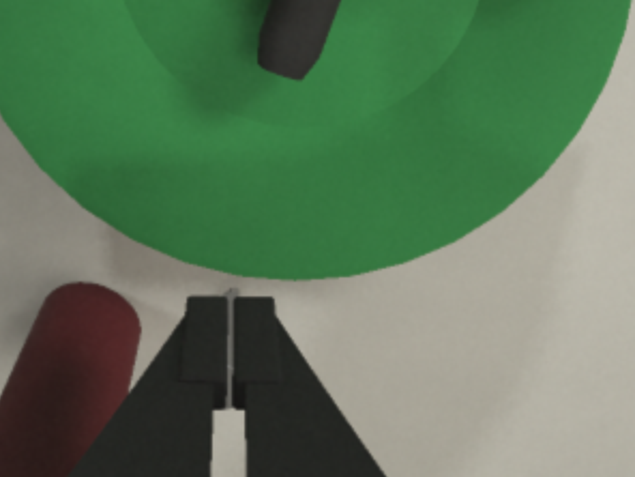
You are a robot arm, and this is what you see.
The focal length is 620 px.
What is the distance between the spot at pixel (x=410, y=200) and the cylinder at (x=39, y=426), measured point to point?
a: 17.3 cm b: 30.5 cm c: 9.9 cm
c
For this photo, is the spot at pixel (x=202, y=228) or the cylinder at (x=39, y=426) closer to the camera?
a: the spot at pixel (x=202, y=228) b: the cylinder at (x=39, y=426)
b
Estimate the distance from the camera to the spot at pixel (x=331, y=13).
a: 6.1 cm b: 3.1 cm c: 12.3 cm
c
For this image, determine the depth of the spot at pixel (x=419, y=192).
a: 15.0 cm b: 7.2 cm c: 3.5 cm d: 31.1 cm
a
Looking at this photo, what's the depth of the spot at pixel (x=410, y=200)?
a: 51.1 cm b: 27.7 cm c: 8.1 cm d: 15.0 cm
d
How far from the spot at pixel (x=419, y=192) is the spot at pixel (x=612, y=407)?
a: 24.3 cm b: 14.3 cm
b
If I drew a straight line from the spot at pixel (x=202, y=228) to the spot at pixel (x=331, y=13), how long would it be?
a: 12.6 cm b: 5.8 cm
b
